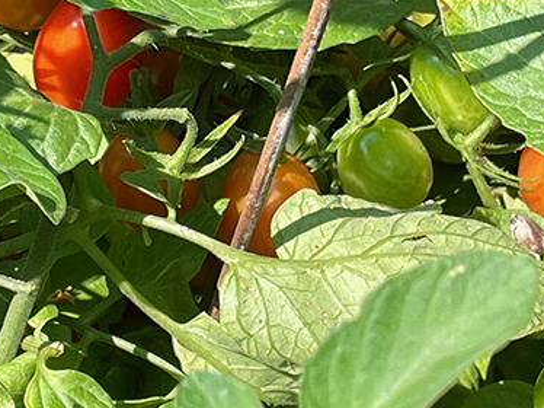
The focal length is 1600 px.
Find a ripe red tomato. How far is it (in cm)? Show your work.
Position in the image: (79, 57)
Edge pixels: (35, 76), (149, 25)
Apparent span = √((149 - 35)² + (76 - 25)²) = 125 px
Real span ≈ 3.1 cm
Distance from the camera = focal length · real span / apparent span = 1600 · 3.1 / 125 = 39.7 cm
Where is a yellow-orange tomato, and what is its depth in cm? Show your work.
Position in the image: (275, 197)
Edge pixels: (229, 241), (293, 156)
Apparent span = √((293 - 229)² + (241 - 156)²) = 106 px
Real span ≈ 2.6 cm
Distance from the camera = focal length · real span / apparent span = 1600 · 2.6 / 106 = 39.2 cm
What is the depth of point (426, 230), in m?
0.35
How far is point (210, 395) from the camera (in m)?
0.25
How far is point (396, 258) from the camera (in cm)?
34.4
